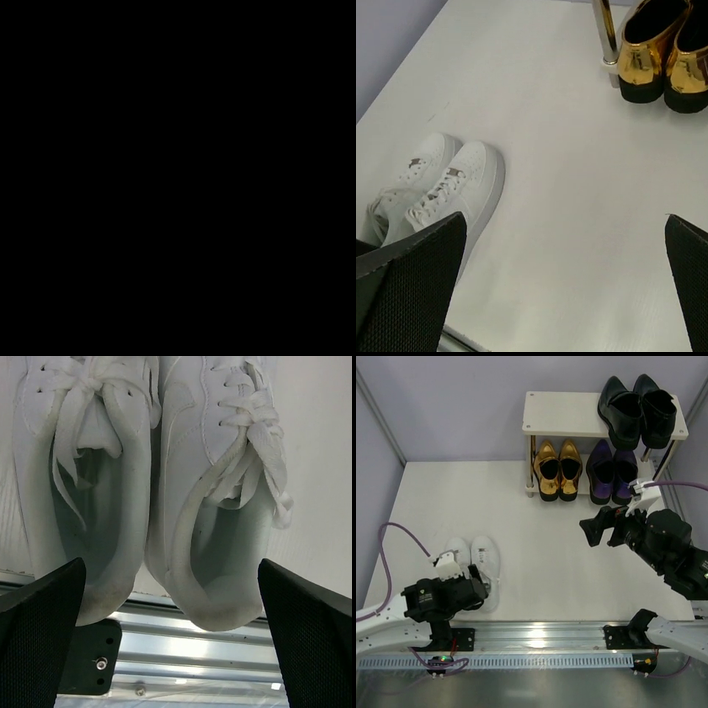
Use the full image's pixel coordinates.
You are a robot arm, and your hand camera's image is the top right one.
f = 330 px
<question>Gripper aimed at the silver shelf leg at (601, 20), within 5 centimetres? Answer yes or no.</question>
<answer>No.</answer>
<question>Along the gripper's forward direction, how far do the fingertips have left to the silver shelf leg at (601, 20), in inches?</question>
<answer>16.1</answer>
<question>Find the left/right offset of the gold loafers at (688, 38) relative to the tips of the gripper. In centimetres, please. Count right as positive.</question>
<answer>15.6</answer>
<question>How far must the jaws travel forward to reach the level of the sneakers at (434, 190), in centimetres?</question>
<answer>23.5</answer>
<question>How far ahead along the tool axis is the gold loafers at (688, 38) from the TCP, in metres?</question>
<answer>0.337</answer>
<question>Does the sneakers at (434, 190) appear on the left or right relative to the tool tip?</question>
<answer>left</answer>
